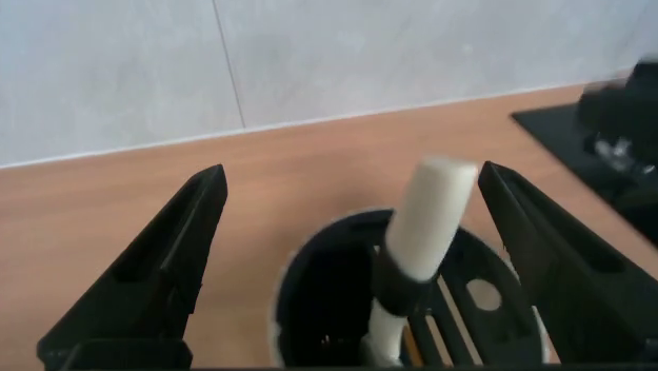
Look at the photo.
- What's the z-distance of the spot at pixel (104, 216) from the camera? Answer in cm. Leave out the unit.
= 49.9
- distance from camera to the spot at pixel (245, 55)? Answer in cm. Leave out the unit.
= 59.4
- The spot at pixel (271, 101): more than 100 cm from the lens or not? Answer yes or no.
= no
